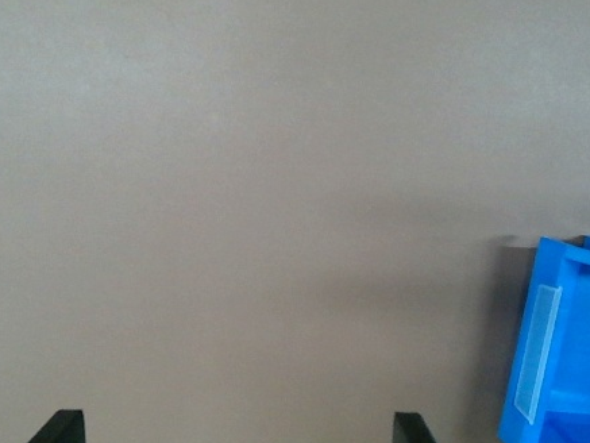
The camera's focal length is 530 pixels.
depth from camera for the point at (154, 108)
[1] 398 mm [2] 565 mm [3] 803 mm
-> [2] 565 mm
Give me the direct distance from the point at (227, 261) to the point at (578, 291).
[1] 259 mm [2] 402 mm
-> [2] 402 mm
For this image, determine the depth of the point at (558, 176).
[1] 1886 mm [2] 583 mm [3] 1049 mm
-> [2] 583 mm
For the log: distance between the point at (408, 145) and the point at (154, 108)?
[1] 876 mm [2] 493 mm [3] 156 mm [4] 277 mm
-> [4] 277 mm
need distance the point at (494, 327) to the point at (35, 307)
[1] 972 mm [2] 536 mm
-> [2] 536 mm
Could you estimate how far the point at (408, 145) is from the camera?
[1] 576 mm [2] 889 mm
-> [1] 576 mm
